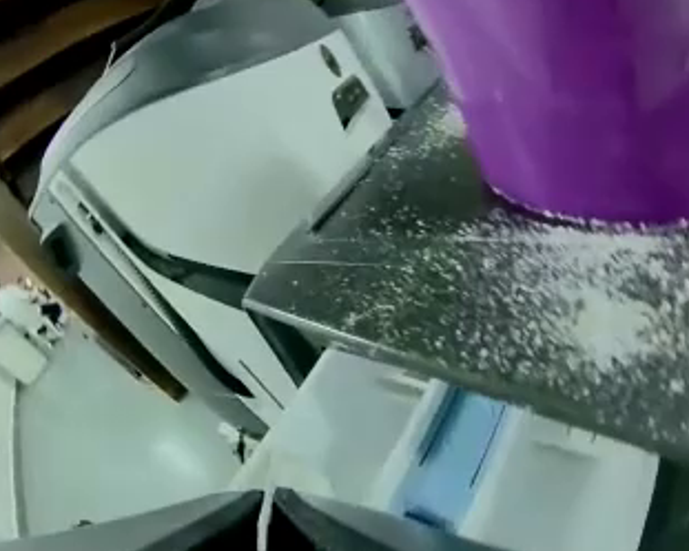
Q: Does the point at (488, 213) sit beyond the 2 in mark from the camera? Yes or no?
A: Yes
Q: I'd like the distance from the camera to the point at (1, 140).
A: 793 mm
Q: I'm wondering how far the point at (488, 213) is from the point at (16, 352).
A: 4263 mm
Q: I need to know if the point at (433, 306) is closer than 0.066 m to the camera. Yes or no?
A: No
